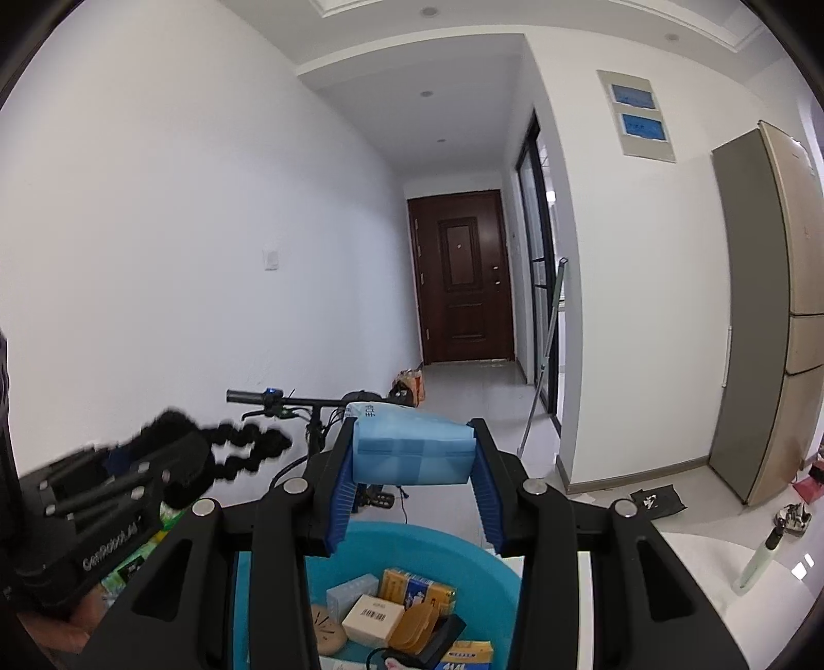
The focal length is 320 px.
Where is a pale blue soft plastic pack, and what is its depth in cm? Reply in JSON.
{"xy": [399, 445], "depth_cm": 9.7}
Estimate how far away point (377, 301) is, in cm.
252.8
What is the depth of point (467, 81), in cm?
154.0
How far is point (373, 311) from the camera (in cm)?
242.4
